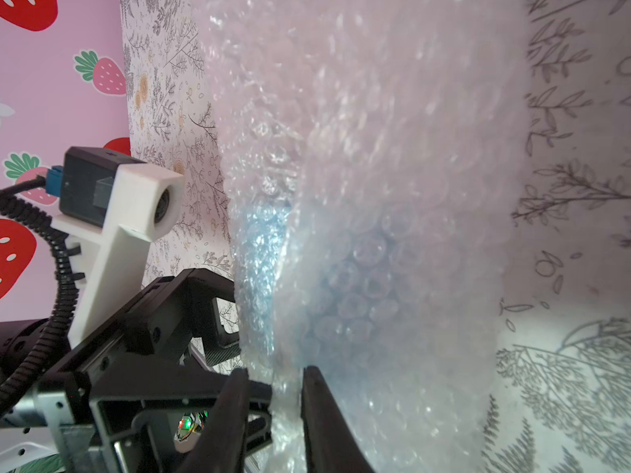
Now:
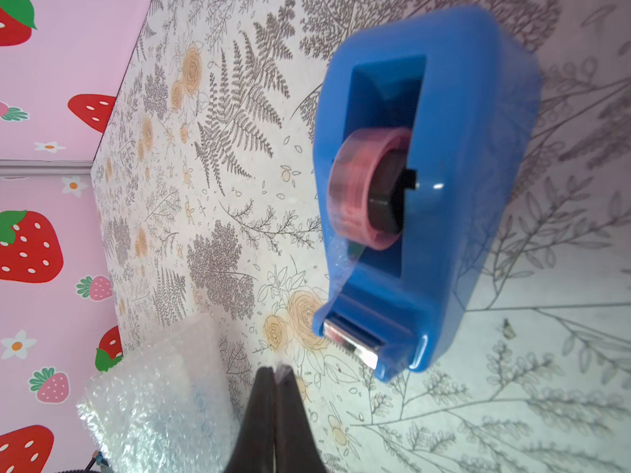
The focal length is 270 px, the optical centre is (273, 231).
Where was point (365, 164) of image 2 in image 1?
moved
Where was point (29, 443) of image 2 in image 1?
[4, 239]
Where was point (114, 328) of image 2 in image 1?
[122, 140]
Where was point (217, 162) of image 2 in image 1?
out of view
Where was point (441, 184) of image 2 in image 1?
moved
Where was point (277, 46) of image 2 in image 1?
out of view
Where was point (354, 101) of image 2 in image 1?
moved
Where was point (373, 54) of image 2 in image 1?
moved
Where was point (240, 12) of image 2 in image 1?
out of view
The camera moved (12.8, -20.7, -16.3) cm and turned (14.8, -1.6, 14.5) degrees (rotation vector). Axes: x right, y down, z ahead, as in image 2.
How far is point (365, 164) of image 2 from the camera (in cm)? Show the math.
In image 1: it moved, so can't triangulate
Depth ~ 8.0 cm
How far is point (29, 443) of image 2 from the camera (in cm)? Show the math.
In image 1: (4, 239)
Lens distortion: small, but non-square pixels can throw off triangulation
Depth ~ 64.4 cm
